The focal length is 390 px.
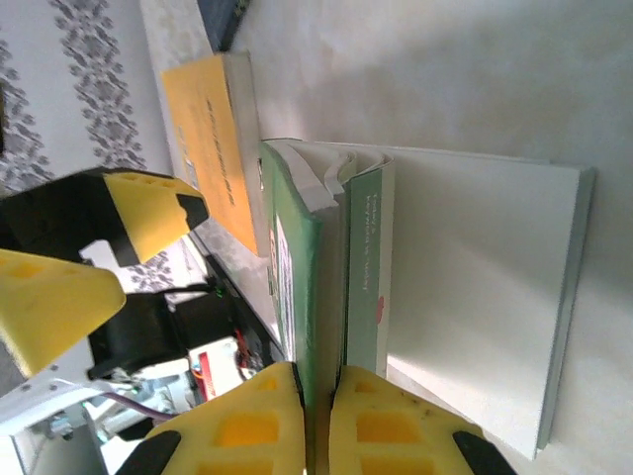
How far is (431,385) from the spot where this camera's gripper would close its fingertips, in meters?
0.076

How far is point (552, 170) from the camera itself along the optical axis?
93 mm

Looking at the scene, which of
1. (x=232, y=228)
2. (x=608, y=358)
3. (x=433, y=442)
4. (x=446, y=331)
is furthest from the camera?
(x=232, y=228)

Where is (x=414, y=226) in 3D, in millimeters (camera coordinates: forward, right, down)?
(136, 34, -5)

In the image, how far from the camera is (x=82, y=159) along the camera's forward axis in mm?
599

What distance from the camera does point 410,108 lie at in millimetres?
137

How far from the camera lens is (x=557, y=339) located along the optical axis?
0.345 feet

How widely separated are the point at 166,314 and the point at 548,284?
390mm

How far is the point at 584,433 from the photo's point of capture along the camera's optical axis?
0.361 ft

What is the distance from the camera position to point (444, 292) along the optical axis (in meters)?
0.132

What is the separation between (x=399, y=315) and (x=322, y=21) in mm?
130

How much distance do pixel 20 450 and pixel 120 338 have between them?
73.6cm

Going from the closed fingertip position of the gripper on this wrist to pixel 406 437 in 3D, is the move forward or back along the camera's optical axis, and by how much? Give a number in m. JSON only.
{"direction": "back", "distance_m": 0.025}

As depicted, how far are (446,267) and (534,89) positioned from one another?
58 millimetres

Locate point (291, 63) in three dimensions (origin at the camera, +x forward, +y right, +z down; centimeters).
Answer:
(20.2, -1.3, -9.3)

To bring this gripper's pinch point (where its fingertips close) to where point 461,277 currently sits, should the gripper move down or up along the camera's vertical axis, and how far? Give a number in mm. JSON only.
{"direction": "up", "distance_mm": 24}

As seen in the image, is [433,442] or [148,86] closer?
[433,442]

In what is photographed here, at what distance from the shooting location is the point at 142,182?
0.760ft

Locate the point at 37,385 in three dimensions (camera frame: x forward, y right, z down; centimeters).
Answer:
(36.5, -26.6, 13.6)

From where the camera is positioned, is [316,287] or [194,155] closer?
[316,287]

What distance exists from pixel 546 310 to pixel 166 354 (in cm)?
37.1

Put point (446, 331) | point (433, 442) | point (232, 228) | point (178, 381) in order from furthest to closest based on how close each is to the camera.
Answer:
point (178, 381) → point (232, 228) → point (446, 331) → point (433, 442)

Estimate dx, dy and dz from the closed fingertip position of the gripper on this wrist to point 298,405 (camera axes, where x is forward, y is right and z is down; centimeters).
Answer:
(-2.1, -0.4, -0.5)

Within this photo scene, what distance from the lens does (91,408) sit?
95.2 centimetres

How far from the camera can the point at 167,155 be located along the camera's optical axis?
65.8 cm

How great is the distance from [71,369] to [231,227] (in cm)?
21.5

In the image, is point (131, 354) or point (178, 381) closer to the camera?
point (131, 354)
